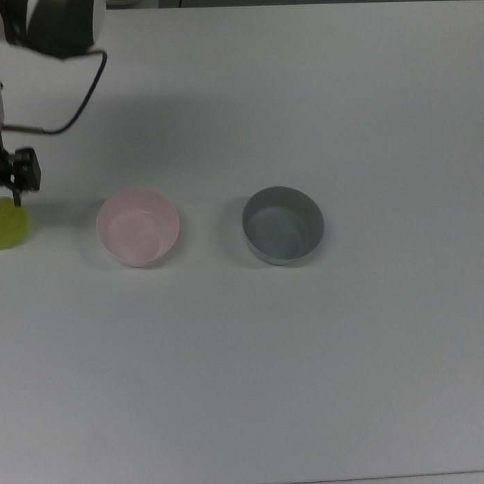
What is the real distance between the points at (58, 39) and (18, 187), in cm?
23.1
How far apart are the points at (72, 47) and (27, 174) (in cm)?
18.6
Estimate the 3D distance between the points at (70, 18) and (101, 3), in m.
0.04
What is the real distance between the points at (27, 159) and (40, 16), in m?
0.19
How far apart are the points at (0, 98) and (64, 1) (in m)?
0.12
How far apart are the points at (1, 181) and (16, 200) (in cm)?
5.8
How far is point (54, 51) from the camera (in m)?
0.60
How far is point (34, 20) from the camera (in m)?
0.57
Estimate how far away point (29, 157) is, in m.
0.72
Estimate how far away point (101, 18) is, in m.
0.59
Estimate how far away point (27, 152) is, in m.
0.72
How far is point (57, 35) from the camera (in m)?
0.57
